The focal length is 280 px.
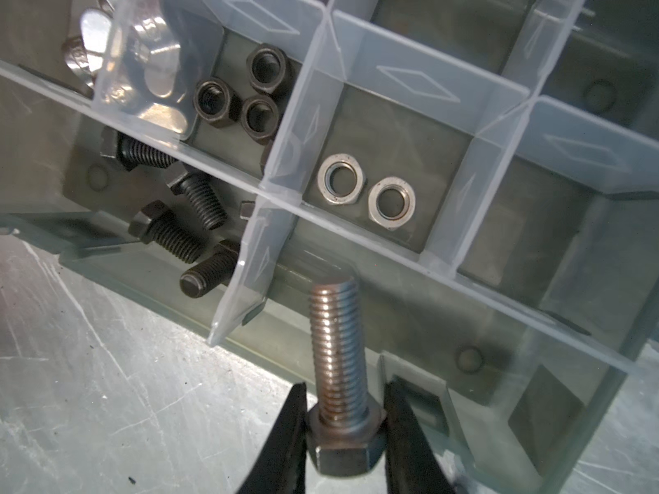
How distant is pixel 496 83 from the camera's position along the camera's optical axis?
8.5 cm

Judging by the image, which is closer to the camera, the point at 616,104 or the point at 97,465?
the point at 616,104

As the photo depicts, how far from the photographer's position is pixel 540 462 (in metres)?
0.113

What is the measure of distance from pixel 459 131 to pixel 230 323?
14.1 centimetres

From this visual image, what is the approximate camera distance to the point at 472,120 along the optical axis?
120mm

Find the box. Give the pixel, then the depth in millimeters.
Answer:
[494, 326], 147 millimeters

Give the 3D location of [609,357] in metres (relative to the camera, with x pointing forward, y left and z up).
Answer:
(0.088, -0.094, -0.035)

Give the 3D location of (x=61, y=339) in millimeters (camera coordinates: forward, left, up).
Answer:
(196, 176, -57)

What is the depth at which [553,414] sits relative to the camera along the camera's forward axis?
11.6 centimetres

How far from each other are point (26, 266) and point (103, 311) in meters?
0.060

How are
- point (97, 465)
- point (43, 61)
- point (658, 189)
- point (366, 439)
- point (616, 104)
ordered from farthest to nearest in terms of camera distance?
point (97, 465) > point (43, 61) > point (616, 104) > point (658, 189) > point (366, 439)

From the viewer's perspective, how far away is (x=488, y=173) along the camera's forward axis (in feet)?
0.314

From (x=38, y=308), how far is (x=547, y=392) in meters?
0.302

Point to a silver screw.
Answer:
[335,334]

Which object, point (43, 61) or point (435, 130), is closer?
point (435, 130)

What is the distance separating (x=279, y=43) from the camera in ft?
0.441

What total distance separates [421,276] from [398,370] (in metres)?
0.049

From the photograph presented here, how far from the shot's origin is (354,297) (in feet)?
0.238

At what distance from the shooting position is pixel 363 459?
6.4 cm
